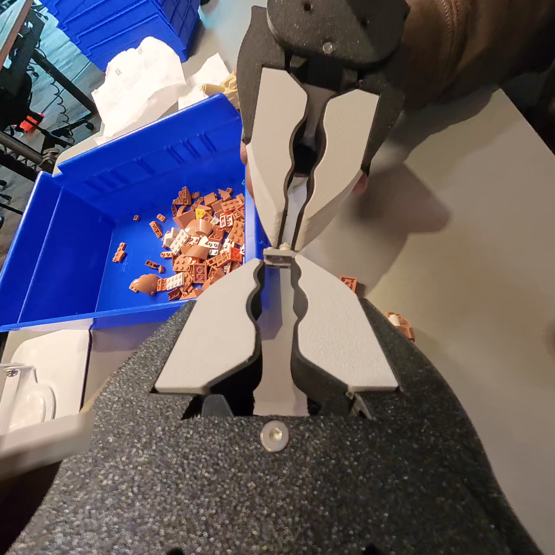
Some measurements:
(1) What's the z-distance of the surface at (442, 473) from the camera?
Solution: 0.044 m
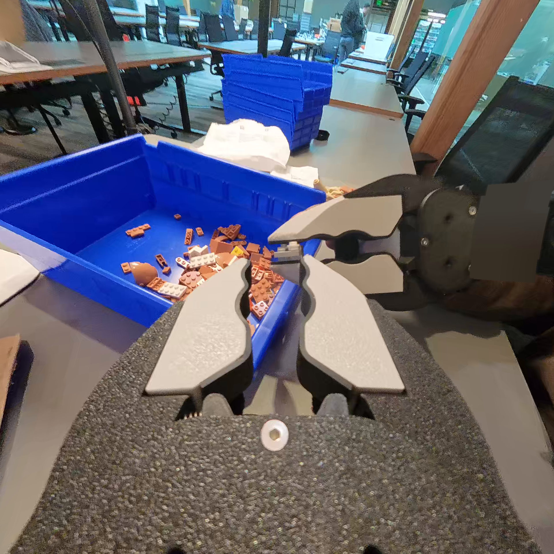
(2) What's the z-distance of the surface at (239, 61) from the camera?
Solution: 0.689 m
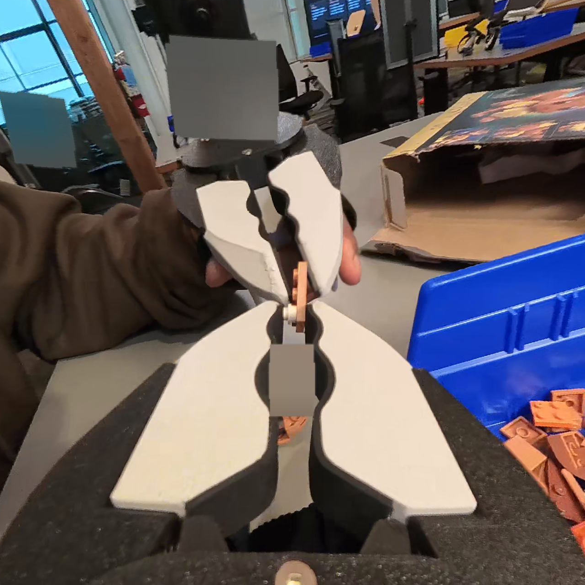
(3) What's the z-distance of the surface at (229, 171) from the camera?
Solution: 0.209 m
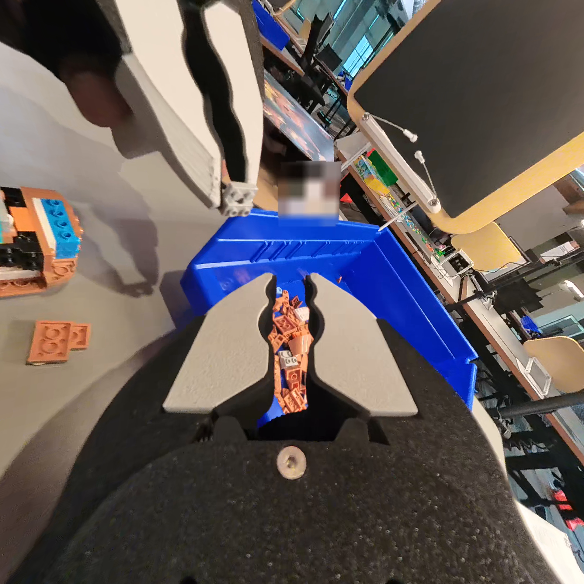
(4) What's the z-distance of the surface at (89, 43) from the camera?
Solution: 0.090 m
